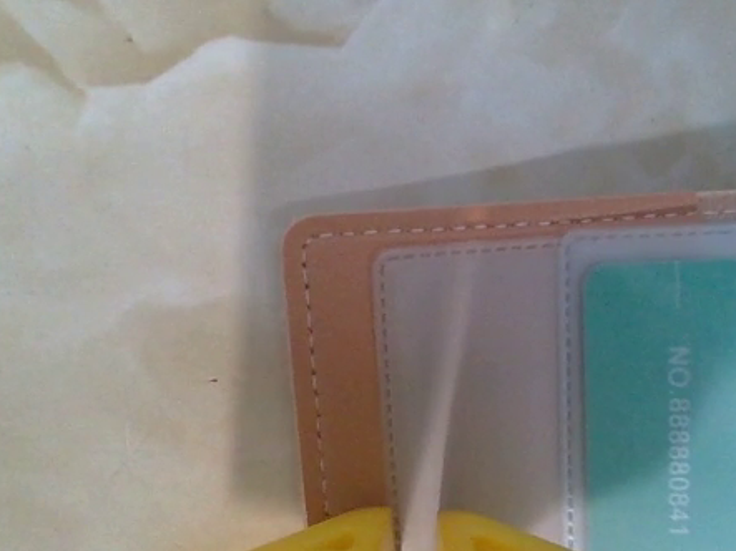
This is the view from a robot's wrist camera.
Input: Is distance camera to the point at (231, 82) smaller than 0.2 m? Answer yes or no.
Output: yes
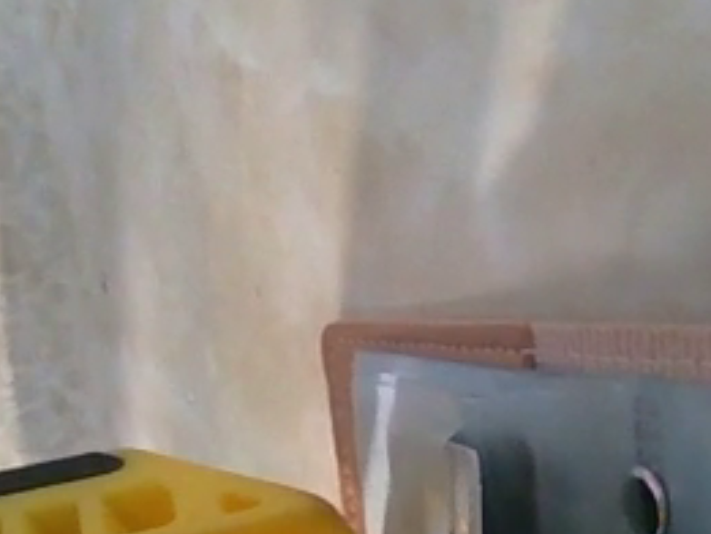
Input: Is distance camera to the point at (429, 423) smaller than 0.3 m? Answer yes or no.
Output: yes
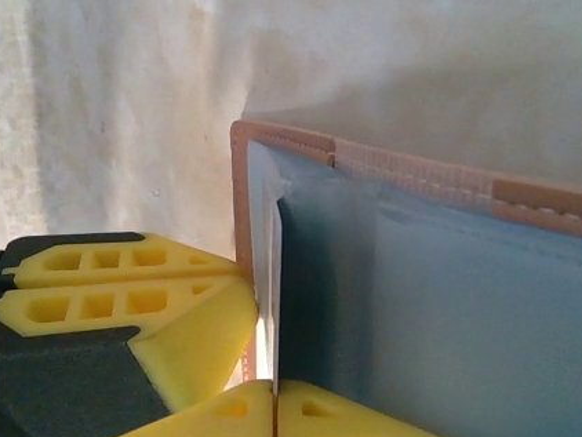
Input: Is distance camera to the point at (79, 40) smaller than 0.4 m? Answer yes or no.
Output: yes
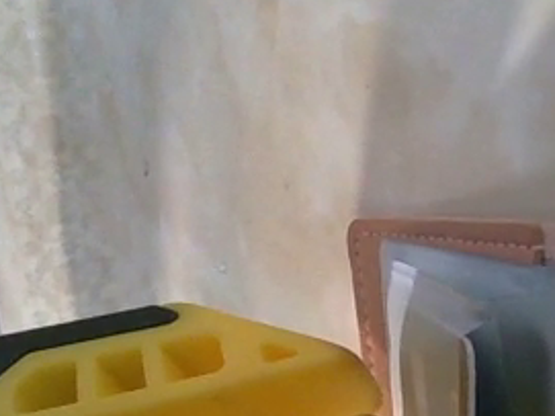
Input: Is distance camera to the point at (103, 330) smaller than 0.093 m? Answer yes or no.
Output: no
